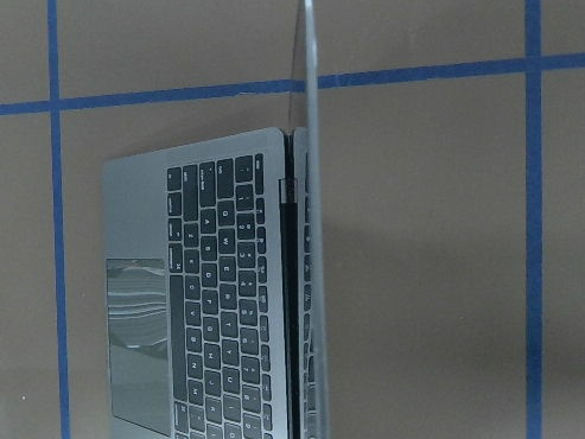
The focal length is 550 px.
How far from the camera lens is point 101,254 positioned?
489 mm

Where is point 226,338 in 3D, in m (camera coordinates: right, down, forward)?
(-0.050, 0.090, 0.414)

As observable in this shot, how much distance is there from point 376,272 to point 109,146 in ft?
0.844

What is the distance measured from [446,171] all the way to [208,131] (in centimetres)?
19.4

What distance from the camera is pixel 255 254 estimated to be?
39.7 centimetres

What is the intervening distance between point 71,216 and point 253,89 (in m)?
0.205

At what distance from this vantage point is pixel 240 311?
40.6 cm

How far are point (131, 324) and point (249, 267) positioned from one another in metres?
0.139

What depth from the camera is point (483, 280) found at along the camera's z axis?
0.391m

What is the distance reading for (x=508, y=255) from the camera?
0.386 m

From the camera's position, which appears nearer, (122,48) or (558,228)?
(558,228)

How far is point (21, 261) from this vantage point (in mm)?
516

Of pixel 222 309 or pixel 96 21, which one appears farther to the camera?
pixel 96 21

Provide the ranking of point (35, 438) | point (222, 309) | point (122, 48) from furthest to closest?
1. point (35, 438)
2. point (122, 48)
3. point (222, 309)

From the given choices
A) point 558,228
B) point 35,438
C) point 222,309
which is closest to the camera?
point 558,228

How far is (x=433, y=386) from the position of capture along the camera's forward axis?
1.322ft

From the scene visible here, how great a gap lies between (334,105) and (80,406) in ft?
1.158

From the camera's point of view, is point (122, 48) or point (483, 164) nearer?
point (483, 164)

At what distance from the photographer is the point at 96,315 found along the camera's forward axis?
0.492 meters

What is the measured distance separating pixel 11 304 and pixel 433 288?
39.1 cm

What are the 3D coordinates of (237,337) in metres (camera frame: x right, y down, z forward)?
(-0.040, 0.088, 0.407)

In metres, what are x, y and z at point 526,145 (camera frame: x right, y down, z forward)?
(0.161, -0.051, 0.381)

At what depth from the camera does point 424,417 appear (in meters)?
0.406
